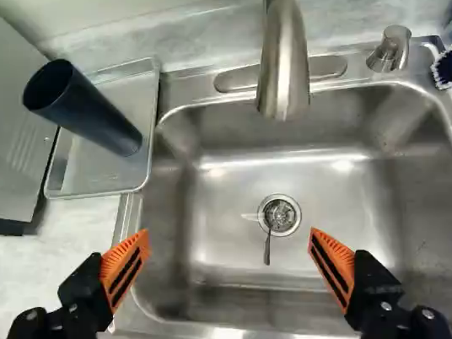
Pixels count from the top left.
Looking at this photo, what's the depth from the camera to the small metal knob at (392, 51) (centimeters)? Roughly 33.7 centimeters from the viewpoint.
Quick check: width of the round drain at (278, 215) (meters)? I'd estimate 0.107 meters.
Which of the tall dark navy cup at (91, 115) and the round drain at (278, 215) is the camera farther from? The round drain is more distant.
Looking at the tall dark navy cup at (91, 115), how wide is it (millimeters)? Around 75 millimeters, I'd say.
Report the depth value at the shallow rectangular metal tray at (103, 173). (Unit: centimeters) The shallow rectangular metal tray at (103, 173) sits about 41.2 centimeters away.
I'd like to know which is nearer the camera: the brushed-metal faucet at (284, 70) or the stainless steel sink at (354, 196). That's the brushed-metal faucet.
